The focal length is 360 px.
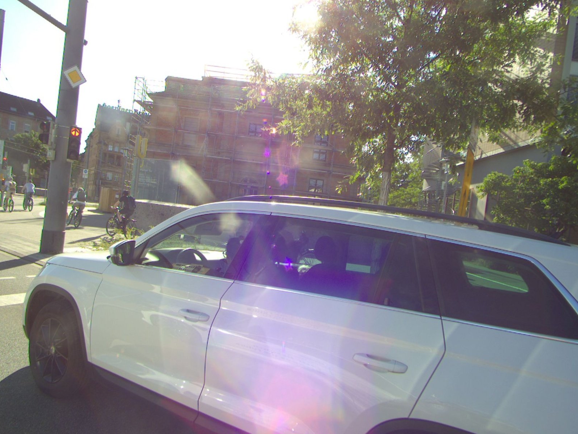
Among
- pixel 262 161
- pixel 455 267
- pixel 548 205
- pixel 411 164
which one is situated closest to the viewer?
pixel 455 267

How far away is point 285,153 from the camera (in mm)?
31501

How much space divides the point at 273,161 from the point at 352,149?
2674cm

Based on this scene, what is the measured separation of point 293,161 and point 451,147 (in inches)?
1146

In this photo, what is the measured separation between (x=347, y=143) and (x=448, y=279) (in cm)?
356

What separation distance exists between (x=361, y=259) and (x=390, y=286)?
4.54 ft

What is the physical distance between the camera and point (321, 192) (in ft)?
127

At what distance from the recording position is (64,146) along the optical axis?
28.4 ft

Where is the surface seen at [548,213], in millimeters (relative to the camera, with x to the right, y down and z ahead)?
(14241, -192, 20394)

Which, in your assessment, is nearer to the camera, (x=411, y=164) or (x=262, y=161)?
(x=411, y=164)

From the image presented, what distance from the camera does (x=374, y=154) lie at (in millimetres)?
5317

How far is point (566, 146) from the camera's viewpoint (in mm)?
3767

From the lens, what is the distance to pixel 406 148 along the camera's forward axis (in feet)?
16.6

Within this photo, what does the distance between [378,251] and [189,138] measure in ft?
111

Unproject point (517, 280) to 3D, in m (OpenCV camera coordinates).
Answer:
(0.99, 0.27, 1.60)

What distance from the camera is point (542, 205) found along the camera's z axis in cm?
2006

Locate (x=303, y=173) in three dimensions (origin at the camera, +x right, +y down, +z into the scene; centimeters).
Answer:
(133, -394, 3342)

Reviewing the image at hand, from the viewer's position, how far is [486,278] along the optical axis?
4.86ft

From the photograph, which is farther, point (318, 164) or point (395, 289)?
point (318, 164)

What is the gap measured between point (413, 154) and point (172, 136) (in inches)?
1243

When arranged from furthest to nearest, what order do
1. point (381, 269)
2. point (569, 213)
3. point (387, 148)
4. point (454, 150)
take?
point (569, 213)
point (387, 148)
point (454, 150)
point (381, 269)

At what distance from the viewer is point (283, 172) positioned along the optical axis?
1284 inches

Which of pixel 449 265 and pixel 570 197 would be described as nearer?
pixel 449 265
